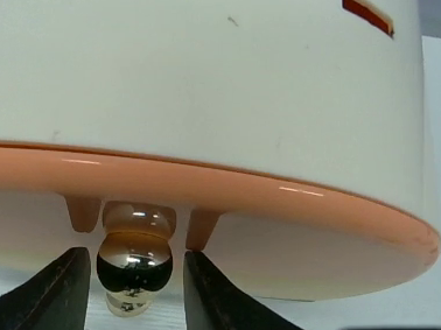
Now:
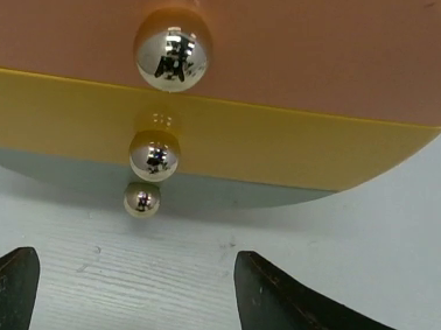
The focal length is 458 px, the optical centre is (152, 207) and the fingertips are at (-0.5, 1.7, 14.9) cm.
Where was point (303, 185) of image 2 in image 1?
[279, 297]
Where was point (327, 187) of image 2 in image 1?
[303, 298]
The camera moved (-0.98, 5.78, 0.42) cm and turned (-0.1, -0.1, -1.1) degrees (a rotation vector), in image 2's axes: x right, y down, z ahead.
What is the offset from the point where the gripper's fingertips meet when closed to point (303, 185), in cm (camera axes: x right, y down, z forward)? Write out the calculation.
Same point in image 1: (279, 297)
Lens distortion: small
Without the rotation = (279, 297) rotated by (0.1, 0.1, 1.1) degrees = (278, 299)
Parallax in y = 299 - 185 = 114 px
Pixels from centre = 299 - 207 = 92 px
Depth = (focal length * move down - pixels from centre * move ahead) / parallax = (458 * 5.78 - 92 * 0.42) / 114 = (2647.24 - 38.64) / 114 = 2608.6 / 114 = 22.9 cm
Right of the camera = (x - centre x) * depth / focal length = (303 - 152) * 22.9 / 458 = 7.5 cm
Down from the camera = (y - centre y) * depth / focal length = (185 - 207) * 22.9 / 458 = -1.1 cm
From the fingertips = (right, down, depth) - fingertips = (7.5, -1.1, 22.9) - (-0.5, 1.7, 14.9) = (8.0, -2.8, 8.0) cm
Between the fingers? no
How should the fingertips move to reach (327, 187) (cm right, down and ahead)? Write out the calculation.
Same point in image 1: (303, 298)
Lens distortion: small
Without the rotation = (303, 298) rotated by (0.1, 0.1, 1.1) degrees = (302, 300)
Parallax in y = 300 - 187 = 113 px
Pixels from centre = 300 - 207 = 93 px
Depth = (focal length * move down - pixels from centre * move ahead) / parallax = (458 * 5.78 - 93 * 0.42) / 113 = (2647.24 - 39.06) / 113 = 2608.18 / 113 = 23.1 cm
Right of the camera = (x - centre x) * depth / focal length = (327 - 152) * 23.1 / 458 = 8.8 cm
Down from the camera = (y - centre y) * depth / focal length = (187 - 207) * 23.1 / 458 = -1.0 cm
From the fingertips = (right, down, depth) - fingertips = (8.8, -1.0, 23.1) - (-0.5, 1.7, 14.9) = (9.3, -2.7, 8.2) cm
Between the fingers? no
